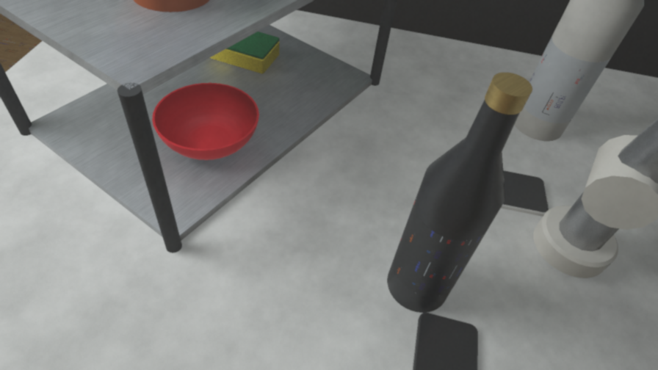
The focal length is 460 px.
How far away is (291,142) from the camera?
2.288 ft

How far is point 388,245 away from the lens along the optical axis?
0.603 m

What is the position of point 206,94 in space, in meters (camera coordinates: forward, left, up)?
(0.700, 0.186, 0.138)

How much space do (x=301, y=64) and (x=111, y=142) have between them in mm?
351

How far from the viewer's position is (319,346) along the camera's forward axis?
1.659 feet

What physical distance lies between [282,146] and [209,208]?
15.2cm

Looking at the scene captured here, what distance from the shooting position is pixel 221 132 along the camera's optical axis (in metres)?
0.692

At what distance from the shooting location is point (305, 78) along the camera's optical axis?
807 mm

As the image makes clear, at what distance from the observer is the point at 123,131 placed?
26.76 inches

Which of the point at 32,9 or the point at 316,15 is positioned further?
the point at 316,15

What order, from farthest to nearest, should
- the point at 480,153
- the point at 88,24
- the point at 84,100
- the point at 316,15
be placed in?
1. the point at 316,15
2. the point at 84,100
3. the point at 88,24
4. the point at 480,153

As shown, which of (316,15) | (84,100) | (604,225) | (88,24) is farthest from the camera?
(316,15)

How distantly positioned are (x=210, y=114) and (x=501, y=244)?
46.5 cm

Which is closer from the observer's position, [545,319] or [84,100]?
[545,319]

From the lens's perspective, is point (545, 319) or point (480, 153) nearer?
point (480, 153)

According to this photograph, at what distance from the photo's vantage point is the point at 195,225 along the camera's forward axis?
1.928 feet

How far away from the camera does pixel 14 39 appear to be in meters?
2.371

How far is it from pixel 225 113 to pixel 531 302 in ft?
1.645

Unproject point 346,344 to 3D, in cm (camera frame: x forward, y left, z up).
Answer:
(50.9, -2.0, -17.7)

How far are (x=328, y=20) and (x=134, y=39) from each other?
598mm

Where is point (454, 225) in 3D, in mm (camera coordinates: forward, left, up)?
(416, -113, -36)

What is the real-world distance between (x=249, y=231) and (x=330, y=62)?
394 mm

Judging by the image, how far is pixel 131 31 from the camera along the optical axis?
1.477 feet
